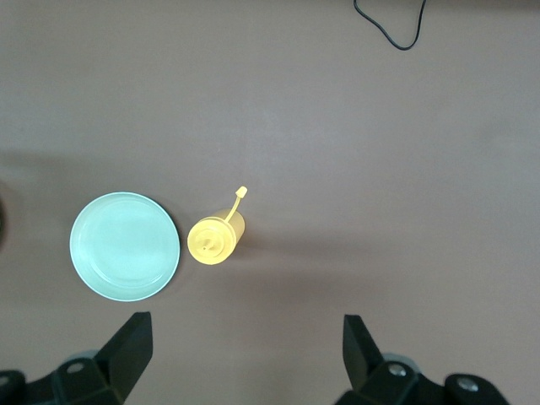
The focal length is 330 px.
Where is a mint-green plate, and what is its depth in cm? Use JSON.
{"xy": [124, 240], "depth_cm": 59.7}
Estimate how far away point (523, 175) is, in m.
0.586
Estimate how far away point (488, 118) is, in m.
0.579
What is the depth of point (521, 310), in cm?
60.5
